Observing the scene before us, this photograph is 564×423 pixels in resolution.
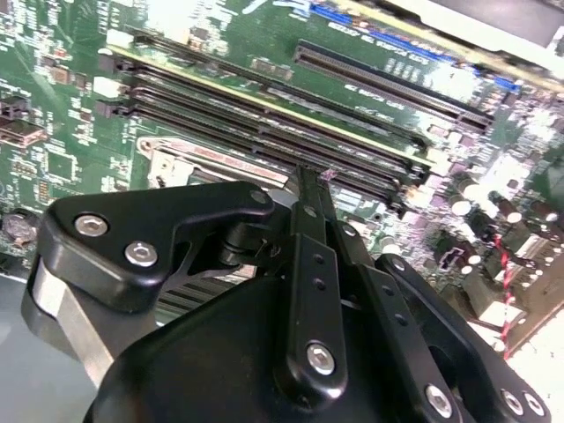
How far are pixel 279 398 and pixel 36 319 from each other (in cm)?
6.0

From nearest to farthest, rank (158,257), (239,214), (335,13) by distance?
(158,257)
(239,214)
(335,13)

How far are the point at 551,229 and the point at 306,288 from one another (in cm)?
15.6

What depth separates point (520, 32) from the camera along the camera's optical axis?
81 millimetres

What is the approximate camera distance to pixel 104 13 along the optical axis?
0.491ft

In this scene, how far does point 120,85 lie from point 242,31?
0.06 meters

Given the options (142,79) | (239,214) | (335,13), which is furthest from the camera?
(142,79)

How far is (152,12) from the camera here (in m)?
0.15

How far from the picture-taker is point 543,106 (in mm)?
151

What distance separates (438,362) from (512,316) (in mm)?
109

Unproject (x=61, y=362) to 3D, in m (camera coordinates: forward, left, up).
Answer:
(0.195, 0.124, -0.087)

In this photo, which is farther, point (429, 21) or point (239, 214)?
point (239, 214)

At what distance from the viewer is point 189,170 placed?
176 mm

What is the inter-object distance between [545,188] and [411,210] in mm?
70

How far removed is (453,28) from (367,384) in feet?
0.27

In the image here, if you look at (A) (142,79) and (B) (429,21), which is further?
(A) (142,79)

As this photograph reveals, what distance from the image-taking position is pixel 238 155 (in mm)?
177

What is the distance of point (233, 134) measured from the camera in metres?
0.17

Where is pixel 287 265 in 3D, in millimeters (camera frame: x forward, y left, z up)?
(89, -2, -14)

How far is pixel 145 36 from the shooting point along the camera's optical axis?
0.15 meters

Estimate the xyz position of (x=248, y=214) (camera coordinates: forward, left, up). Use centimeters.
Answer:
(10.3, 1.0, -0.1)

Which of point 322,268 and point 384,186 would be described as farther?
point 384,186

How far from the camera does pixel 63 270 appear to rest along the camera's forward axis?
6.9 cm
